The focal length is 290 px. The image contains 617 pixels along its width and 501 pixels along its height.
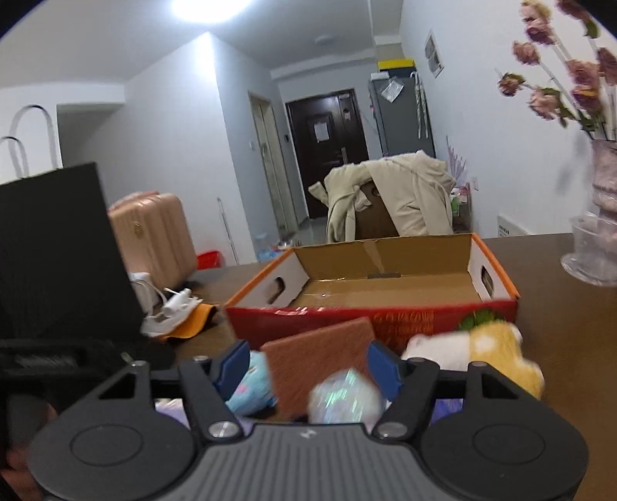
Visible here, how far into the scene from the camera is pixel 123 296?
0.409m

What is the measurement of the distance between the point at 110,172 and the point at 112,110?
33.69 inches

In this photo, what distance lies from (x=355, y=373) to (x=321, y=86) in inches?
193.11

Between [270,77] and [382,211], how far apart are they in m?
4.116

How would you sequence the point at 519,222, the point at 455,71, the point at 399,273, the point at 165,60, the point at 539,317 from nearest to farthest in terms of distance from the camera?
the point at 539,317, the point at 399,273, the point at 519,222, the point at 455,71, the point at 165,60

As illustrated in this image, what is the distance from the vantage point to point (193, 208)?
2.901 m

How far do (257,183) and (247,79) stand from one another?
1473mm

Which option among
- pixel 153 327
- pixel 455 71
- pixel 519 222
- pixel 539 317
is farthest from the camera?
pixel 455 71

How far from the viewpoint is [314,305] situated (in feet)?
1.492

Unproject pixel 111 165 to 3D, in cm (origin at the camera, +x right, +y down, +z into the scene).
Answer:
(-259.2, -147.5, 286.1)

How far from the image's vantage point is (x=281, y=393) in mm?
239

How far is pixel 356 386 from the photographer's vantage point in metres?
0.205

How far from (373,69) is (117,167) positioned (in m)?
4.033

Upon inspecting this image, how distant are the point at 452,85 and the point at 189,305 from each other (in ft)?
6.817

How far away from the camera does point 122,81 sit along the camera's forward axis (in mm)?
2325

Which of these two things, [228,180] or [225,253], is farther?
[225,253]

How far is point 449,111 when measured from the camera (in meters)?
1.706

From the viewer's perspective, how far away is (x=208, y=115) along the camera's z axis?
8.041ft

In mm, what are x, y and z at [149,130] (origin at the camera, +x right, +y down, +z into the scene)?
(-1843, -1704, 2597)

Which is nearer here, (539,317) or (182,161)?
(539,317)

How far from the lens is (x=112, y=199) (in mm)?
3067

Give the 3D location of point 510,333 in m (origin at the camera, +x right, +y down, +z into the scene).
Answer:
(0.176, 0.048, 0.204)

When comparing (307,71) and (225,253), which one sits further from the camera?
(307,71)
